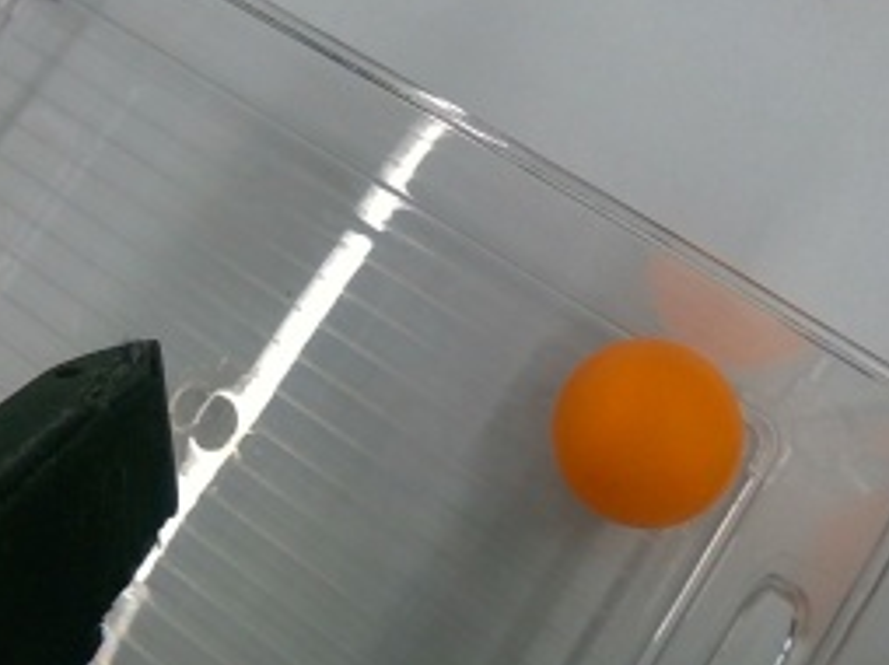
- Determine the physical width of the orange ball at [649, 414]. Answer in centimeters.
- Best guess: 3.9 centimeters.
